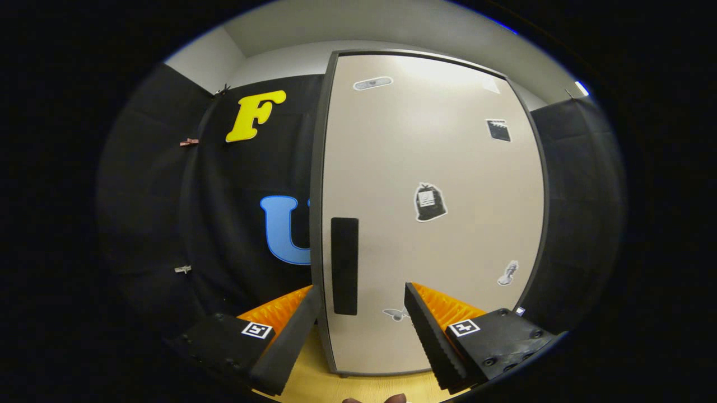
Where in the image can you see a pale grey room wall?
[207,56]

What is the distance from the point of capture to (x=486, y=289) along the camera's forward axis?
20.8 cm

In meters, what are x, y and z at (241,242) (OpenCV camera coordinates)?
(-0.513, 0.164, 0.640)

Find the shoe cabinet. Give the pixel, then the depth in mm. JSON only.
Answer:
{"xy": [431, 212], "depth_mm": 211}

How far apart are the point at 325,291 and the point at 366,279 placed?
2.28 inches

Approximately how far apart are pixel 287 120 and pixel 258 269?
73.4 cm

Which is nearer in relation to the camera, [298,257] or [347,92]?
[347,92]

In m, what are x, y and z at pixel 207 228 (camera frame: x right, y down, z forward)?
(-0.707, 0.103, 0.608)

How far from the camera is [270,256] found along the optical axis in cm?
65.3

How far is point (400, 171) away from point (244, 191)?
0.698m

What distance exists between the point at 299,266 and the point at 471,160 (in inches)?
26.94

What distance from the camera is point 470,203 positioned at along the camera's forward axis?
20.7 cm

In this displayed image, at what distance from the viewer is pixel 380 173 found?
21.3 cm

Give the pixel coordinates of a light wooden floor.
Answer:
(319,380)

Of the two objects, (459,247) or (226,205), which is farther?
(226,205)

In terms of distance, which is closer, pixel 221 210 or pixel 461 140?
pixel 461 140

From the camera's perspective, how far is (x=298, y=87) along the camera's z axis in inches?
25.04

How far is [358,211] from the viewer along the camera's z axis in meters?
0.215

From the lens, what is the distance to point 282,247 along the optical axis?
654 mm

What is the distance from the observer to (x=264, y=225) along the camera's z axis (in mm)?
658
